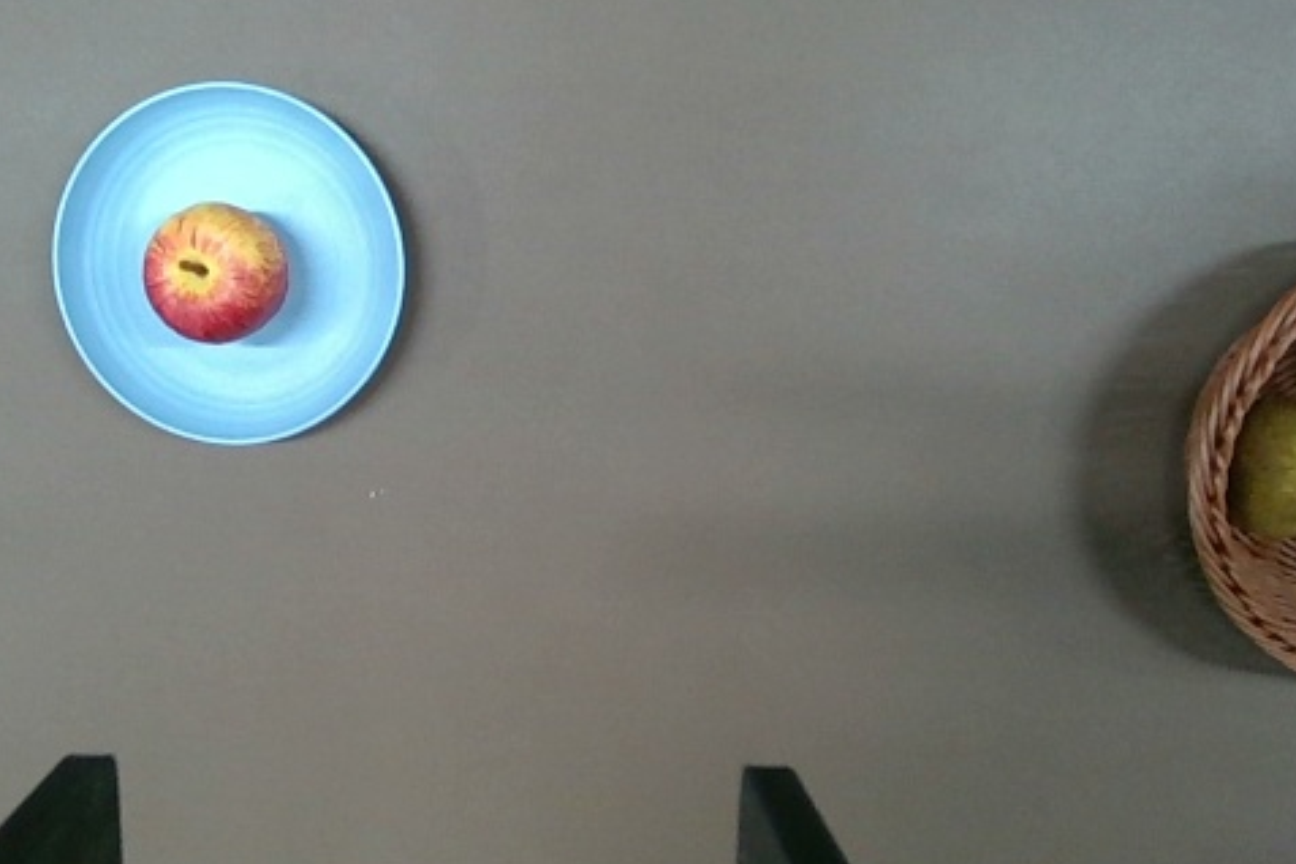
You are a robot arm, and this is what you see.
Question: To keep the apple in the shot while discarding one half, right or left, which half goes?
Answer: Right.

Question: Taking error as where the robot ended minus where it should be, in image x increasing rightward: if it should be at the dull yellow-green fuzzy fruit at (1289,449) but ended at the apple, is the error positive or negative?
Answer: Negative.

Question: Suppose the dull yellow-green fuzzy fruit at (1289,449) and a cup placed at the exact middle of the image trade positions. Which way does the dull yellow-green fuzzy fruit at (1289,449) travel, right or left?
Answer: Left.

Question: If only a small saucer is free to put one down on, which would fit on it more easily, the blue plate at (251,145) or the apple?
Answer: The apple.

